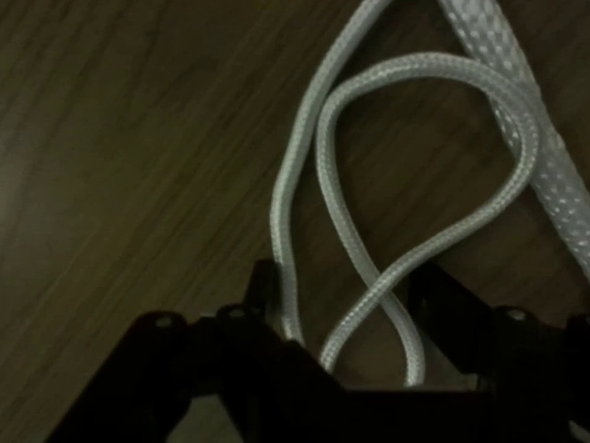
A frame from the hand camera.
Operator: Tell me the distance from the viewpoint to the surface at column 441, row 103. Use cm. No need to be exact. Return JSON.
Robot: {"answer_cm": 16}
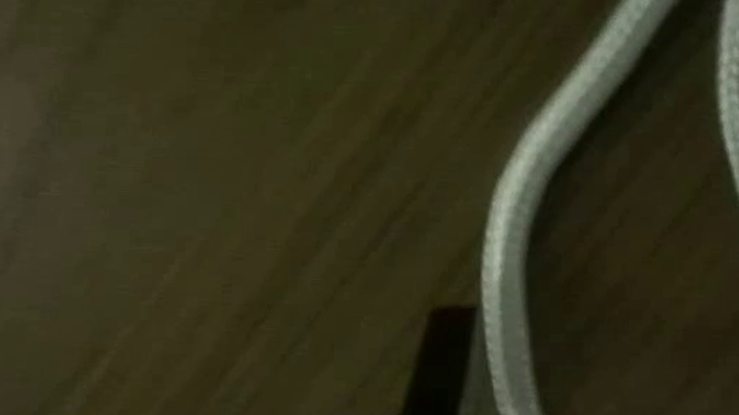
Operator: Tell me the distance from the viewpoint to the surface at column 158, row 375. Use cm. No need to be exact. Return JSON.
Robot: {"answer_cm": 19}
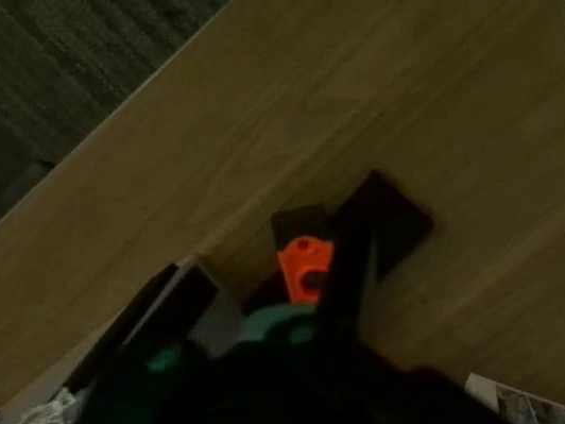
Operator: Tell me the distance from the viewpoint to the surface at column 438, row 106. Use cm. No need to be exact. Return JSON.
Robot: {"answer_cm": 57}
